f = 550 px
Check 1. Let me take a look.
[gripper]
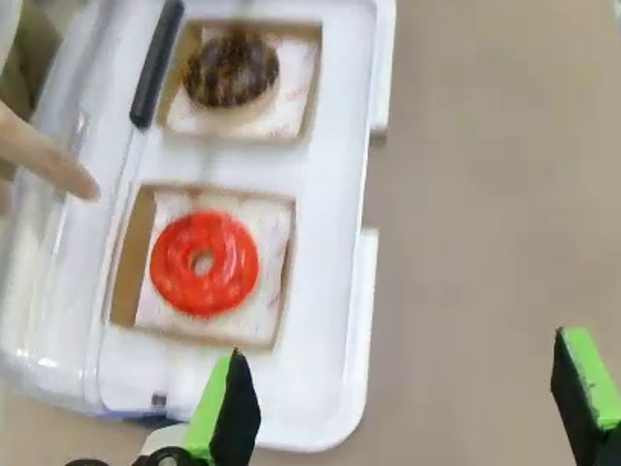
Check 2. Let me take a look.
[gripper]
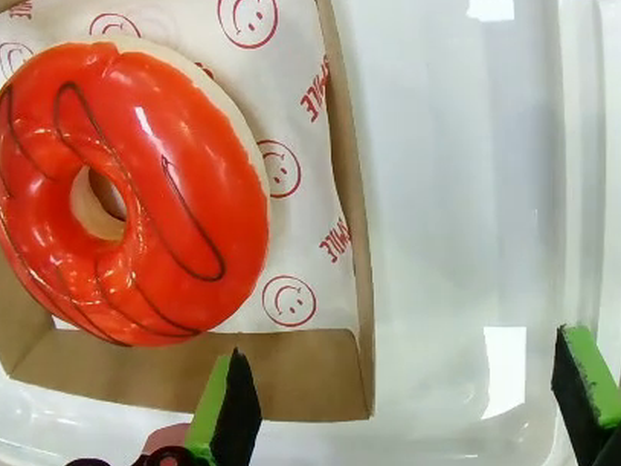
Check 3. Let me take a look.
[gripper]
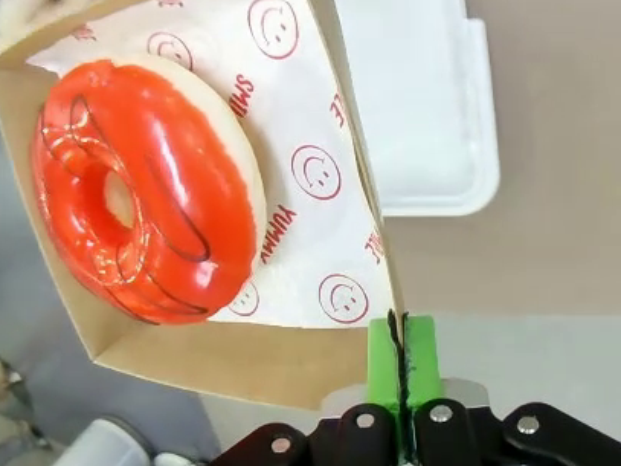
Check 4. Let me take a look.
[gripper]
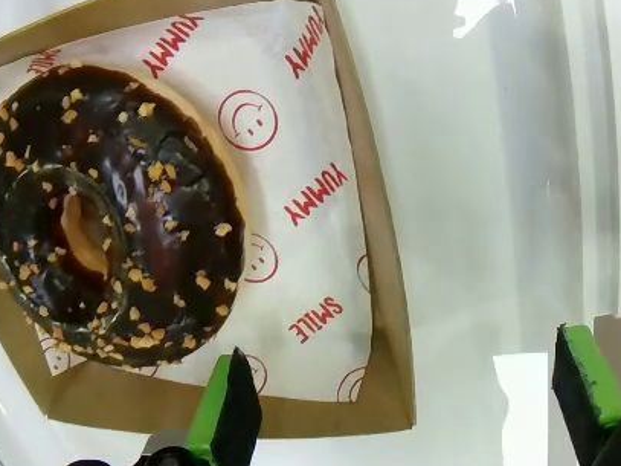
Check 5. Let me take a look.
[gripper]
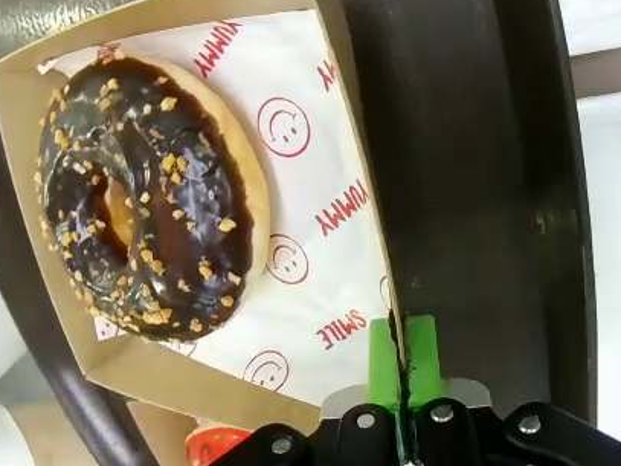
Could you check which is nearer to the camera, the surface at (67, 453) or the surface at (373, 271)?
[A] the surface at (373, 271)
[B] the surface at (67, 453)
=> [A] the surface at (373, 271)
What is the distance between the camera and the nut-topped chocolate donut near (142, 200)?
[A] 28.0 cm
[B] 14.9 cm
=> [B] 14.9 cm
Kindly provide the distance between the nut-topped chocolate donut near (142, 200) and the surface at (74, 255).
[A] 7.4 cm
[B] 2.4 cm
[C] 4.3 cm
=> [C] 4.3 cm
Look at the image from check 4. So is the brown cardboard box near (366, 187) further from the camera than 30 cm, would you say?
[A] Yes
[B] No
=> [B] No
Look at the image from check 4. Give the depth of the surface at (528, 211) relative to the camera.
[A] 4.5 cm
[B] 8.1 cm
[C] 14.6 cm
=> [C] 14.6 cm
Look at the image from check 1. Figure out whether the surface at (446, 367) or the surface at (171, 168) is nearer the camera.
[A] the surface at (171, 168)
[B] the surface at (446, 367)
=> [B] the surface at (446, 367)
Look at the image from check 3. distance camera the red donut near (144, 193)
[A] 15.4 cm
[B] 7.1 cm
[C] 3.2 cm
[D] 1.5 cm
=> [A] 15.4 cm
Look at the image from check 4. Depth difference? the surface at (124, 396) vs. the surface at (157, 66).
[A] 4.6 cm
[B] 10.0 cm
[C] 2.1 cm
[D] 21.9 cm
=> [A] 4.6 cm
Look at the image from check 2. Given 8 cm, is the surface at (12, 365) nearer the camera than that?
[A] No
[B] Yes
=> [A] No
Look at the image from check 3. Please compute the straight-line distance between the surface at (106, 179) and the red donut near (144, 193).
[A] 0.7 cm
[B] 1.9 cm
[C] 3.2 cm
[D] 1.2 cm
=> [C] 3.2 cm
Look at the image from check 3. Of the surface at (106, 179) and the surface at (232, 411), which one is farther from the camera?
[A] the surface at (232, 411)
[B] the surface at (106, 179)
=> [A] the surface at (232, 411)
